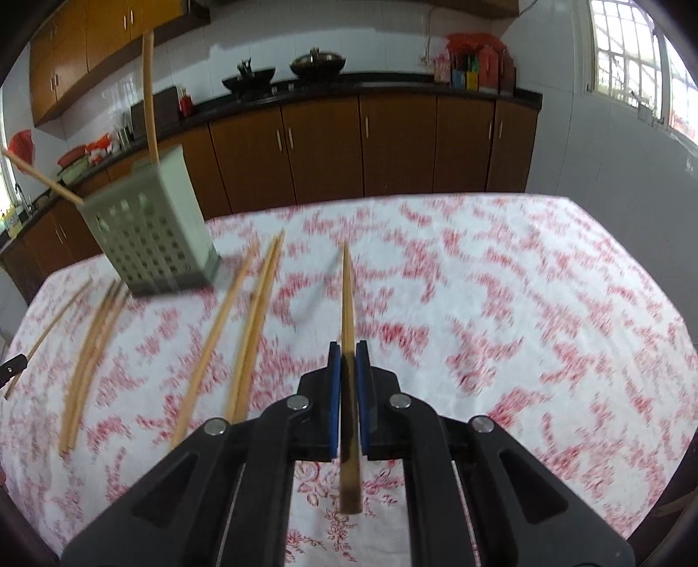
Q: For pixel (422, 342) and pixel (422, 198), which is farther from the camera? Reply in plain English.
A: Of pixel (422, 342) and pixel (422, 198), the more remote from the camera is pixel (422, 198).
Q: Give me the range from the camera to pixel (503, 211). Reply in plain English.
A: The camera is separated from pixel (503, 211) by 346 millimeters.
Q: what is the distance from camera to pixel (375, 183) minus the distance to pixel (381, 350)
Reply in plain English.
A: With pixel (381, 350) set to zero depth, pixel (375, 183) sits at 1188 millimeters.
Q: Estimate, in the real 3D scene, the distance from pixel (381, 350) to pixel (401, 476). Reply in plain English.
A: Straight-line distance, pixel (381, 350) to pixel (401, 476): 94 millimeters.
